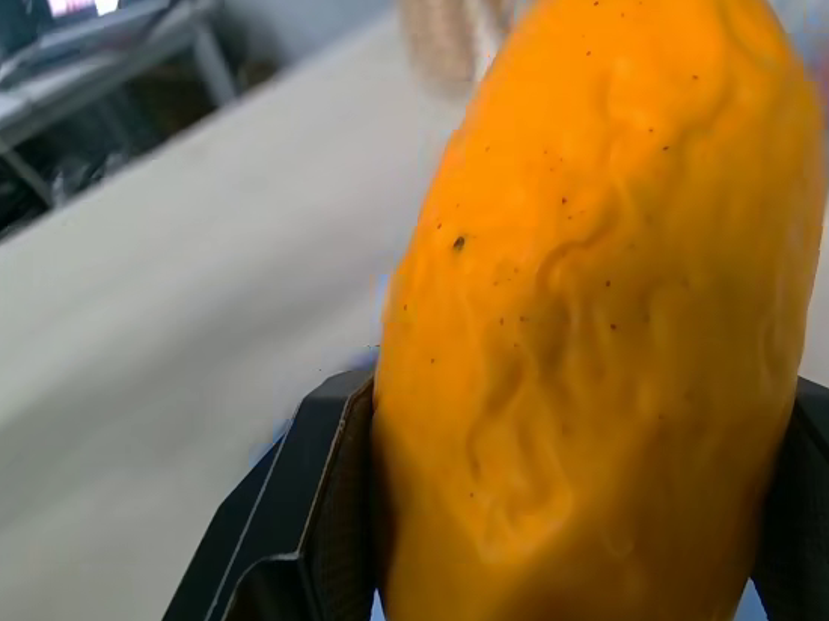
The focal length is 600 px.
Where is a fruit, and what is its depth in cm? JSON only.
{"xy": [594, 320], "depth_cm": 5.7}
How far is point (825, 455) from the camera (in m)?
0.07
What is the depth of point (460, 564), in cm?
6.1
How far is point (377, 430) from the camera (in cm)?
7.2
